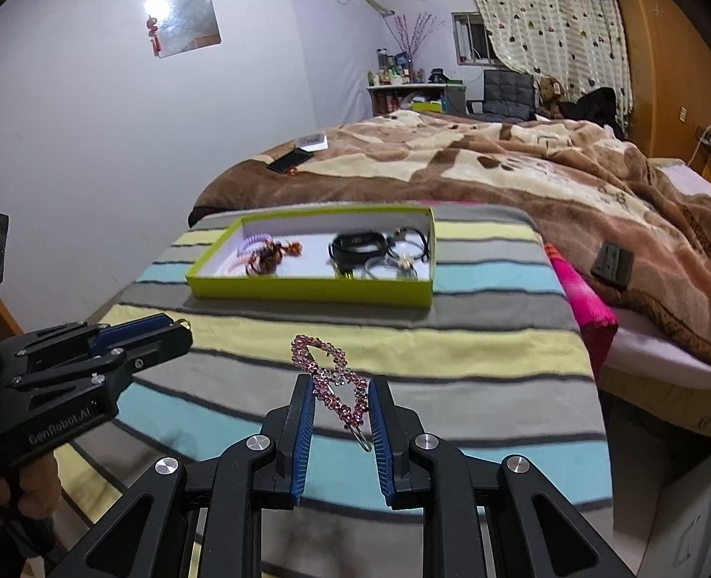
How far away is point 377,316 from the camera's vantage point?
0.898 ft

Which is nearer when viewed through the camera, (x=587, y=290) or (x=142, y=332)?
(x=142, y=332)

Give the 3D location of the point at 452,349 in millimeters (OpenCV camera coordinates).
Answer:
(78, 47, 231)

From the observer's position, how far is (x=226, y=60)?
4.179 ft

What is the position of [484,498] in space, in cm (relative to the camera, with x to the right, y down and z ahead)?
(3.4, 5.2, 5.9)

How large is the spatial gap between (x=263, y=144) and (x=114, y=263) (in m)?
1.147

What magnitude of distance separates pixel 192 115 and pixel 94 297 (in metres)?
1.108

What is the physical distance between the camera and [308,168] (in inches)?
35.19

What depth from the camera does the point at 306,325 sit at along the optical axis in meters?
0.275

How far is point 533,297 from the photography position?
0.857 feet

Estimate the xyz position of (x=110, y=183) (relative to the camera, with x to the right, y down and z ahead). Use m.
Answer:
(-1.178, -0.548, 1.054)

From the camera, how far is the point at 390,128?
1.112 m

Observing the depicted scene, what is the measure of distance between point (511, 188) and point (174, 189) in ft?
5.083

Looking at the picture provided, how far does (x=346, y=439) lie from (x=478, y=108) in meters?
2.704

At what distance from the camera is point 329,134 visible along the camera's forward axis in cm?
109.2

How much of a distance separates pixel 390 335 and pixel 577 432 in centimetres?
17.4

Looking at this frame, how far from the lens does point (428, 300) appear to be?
269mm

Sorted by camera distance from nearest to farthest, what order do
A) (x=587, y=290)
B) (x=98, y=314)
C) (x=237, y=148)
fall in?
1. (x=587, y=290)
2. (x=98, y=314)
3. (x=237, y=148)

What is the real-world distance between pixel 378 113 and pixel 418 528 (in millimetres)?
2874

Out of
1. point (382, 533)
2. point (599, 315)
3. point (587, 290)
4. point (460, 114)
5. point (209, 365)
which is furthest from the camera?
point (460, 114)

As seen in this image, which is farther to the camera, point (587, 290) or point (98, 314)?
point (98, 314)

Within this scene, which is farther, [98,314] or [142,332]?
[98,314]

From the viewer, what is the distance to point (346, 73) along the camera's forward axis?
201.4 cm
